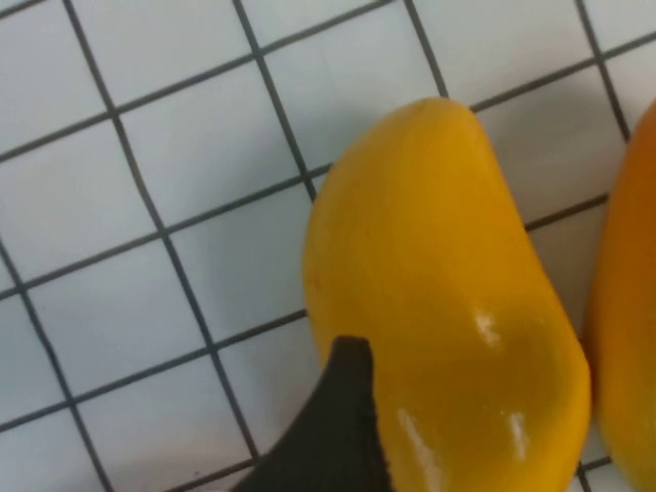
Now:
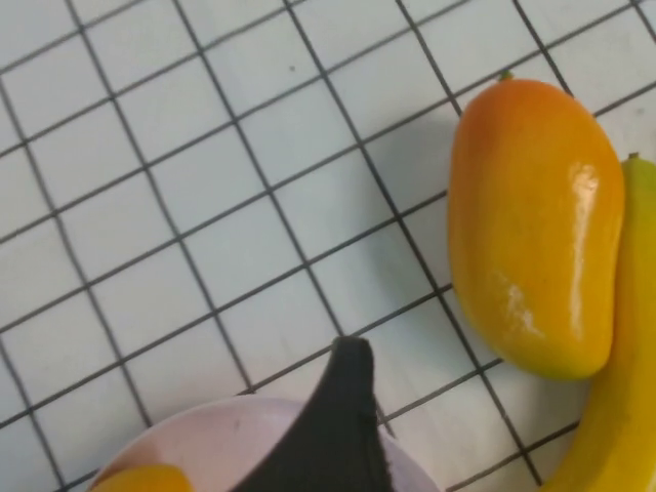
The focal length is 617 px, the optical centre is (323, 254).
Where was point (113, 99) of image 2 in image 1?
out of view
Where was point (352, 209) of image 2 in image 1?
hidden
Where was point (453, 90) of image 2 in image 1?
[603, 48]
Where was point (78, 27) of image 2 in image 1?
out of view
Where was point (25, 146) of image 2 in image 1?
out of view
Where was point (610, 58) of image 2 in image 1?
out of view
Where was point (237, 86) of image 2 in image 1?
out of view
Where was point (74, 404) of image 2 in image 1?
out of view
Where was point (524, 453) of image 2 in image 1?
out of view
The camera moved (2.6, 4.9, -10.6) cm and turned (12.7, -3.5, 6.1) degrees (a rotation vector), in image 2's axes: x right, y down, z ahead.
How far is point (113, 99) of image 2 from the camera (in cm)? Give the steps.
Match in image 1: out of view, so can't triangulate
Estimated depth ~ 31.2 cm
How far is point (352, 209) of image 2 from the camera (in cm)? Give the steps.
Match in image 1: hidden, so can't triangulate
Estimated depth ~ 29.2 cm
